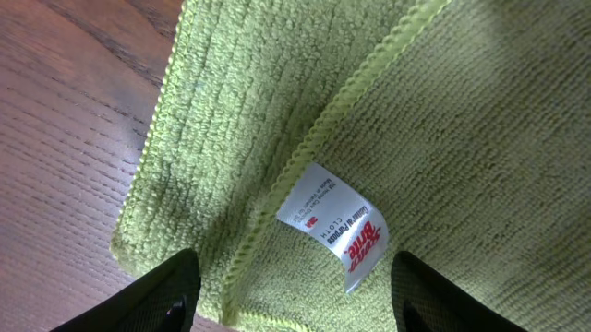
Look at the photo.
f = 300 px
Question: quick check: the white label seen at <337, 226> left or right of the tool tip
Return JSON.
Answer: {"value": "right"}

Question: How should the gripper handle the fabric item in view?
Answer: It should pinch a fold or edge of the fabric firmly and move it slowly so that it does not bunch up.

Question: How much distance separates the camera from the white label seen at <337, 226>? Answer in inches. Return JSON.
Answer: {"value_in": 3.5}

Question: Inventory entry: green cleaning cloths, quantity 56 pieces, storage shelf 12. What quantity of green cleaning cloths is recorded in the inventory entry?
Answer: The inventory entry records a quantity of 56 pieces.

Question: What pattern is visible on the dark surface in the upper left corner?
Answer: Wood grain

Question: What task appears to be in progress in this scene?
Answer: Folding or handling a cloth

